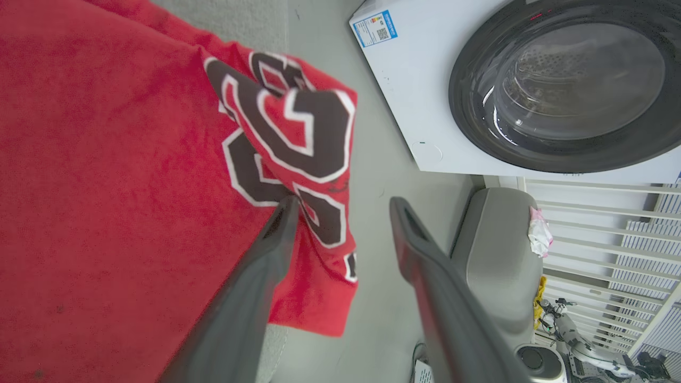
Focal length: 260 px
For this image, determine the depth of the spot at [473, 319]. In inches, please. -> 2.4 inches
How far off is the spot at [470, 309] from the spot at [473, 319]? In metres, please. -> 0.003 metres
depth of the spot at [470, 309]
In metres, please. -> 0.064 metres
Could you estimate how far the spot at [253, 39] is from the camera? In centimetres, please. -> 15.5 centimetres
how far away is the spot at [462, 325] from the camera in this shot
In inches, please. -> 2.4 inches
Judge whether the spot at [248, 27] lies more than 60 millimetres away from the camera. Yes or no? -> yes
